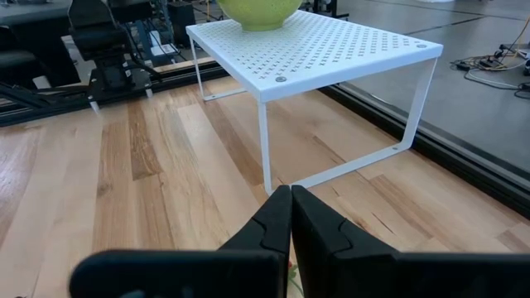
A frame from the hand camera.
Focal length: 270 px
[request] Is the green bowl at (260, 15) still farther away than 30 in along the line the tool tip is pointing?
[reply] No
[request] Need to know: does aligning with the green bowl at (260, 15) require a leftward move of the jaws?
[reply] Yes
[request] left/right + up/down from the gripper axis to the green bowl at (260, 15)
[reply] 0.8 in to the left and 3.9 in up
